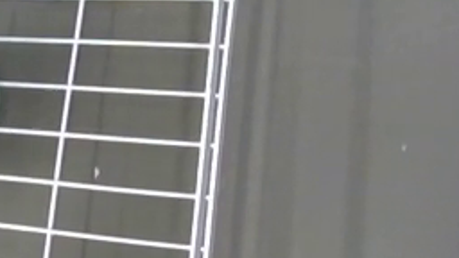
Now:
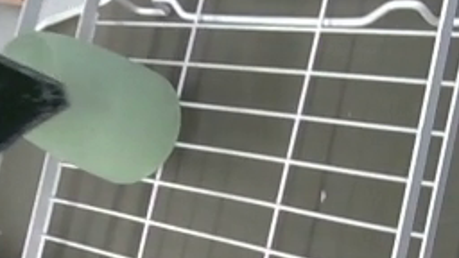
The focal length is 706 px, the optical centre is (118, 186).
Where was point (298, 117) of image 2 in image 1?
[69, 87]
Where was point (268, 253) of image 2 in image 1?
[49, 234]
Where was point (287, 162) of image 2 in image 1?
[62, 135]
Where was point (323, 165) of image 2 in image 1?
[98, 136]
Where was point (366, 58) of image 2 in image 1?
[128, 26]
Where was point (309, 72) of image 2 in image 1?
[76, 41]
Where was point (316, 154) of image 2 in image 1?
[88, 125]
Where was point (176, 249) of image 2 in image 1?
out of view
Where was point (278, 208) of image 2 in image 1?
[57, 185]
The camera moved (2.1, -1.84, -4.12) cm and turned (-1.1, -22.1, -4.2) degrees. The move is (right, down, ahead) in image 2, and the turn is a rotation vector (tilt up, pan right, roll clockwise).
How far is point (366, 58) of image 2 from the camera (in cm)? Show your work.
Same point in image 1: (128, 26)
Lens distortion: small
Corrected for the turn = (128, 26) rotated by (1.1, 22.1, 4.2) degrees = (431, 9)
Disparity in x = 431 − 366 = 65 px
Pixels from centre = 431 − 118 = 313 px
Depth = (focal length × move right − pixels from centre × move ahead) ÷ disparity = (706 × 2.1 − 313 × (-4.12)) ÷ 65 = (1482.6 − (-1289.56)) ÷ 65 = 2772.16 ÷ 65 = 42.6 cm
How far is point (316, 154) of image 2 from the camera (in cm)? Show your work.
Same point in image 1: (88, 125)
Lens distortion: small
Corrected for the turn = (88, 125) rotated by (1.1, 22.1, 4.2) degrees = (376, 115)
Disparity in x = 376 − 316 = 60 px
Pixels from centre = 376 − 118 = 258 px
Depth = (focal length × move right − pixels from centre × move ahead) ÷ disparity = (706 × 2.1 − 258 × (-4.12)) ÷ 60 = (1482.6 − (-1062.96)) ÷ 60 = 2545.56 ÷ 60 = 42.4 cm
